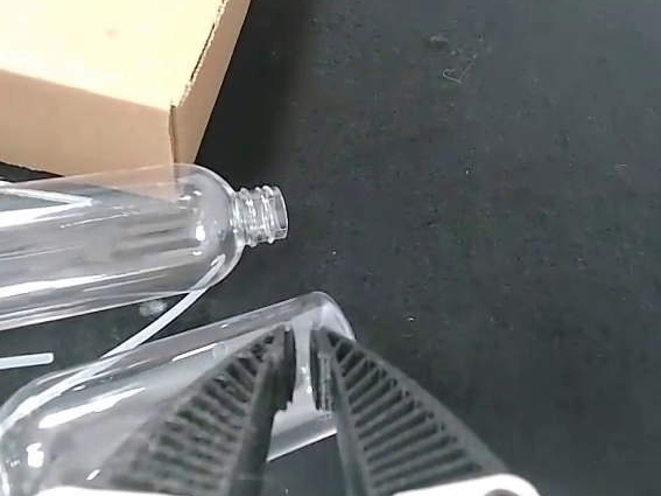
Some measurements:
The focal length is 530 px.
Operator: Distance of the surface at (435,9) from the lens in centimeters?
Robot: It's 25.8 centimetres away.
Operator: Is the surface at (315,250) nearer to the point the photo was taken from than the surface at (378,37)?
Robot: yes
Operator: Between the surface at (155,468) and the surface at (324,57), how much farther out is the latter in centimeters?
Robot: The surface at (324,57) is farther by 15.0 centimetres.
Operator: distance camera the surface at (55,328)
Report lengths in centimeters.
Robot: Maybe 16.7 centimetres.
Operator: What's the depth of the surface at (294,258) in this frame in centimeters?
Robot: 19.2 centimetres from the camera.
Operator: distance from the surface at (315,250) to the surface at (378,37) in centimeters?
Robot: It comes to 11.2 centimetres.
